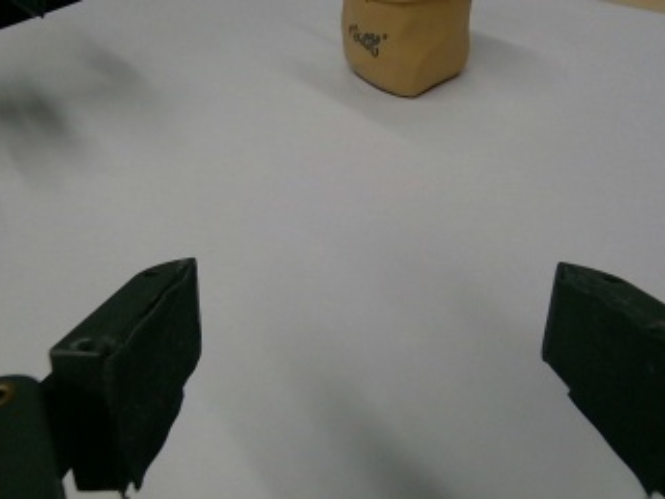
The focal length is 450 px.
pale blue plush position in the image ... no pale blue plush visible
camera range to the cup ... 26.2 centimetres
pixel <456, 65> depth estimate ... 28.7 centimetres
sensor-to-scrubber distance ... not found
